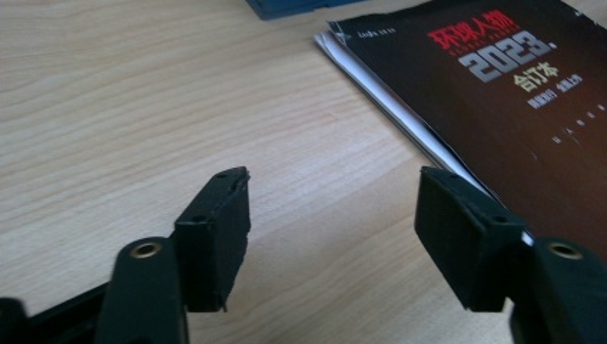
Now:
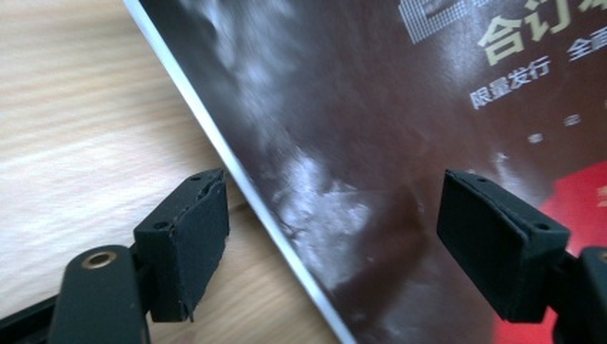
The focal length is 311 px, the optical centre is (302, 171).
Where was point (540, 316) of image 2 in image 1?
on the gripper
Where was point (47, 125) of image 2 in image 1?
[189, 143]
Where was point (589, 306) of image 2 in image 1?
on the gripper
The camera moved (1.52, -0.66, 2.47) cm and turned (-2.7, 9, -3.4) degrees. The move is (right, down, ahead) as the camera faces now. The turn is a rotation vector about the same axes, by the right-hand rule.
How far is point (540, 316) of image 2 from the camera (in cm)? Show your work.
Match in image 1: it moves with the camera, so can't triangulate
Depth by eye ≈ 6.5 cm
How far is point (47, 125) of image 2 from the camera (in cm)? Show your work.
Match in image 1: (189, 143)
Lens distortion: small
Corrected for the turn = (189, 143) rotated by (2.7, -9, 3.4) degrees = (131, 117)
Parallax in x = 131 - 47 = 84 px
Pixels from centre = 131 - 302 = -171 px
Depth = (focal length · move right - pixels from centre · move ahead) / parallax = (311 · 1.52 - (-171) · 2.47) / 84 = (472.72 - (-422.37)) / 84 = 895.09 / 84 = 10.7 cm
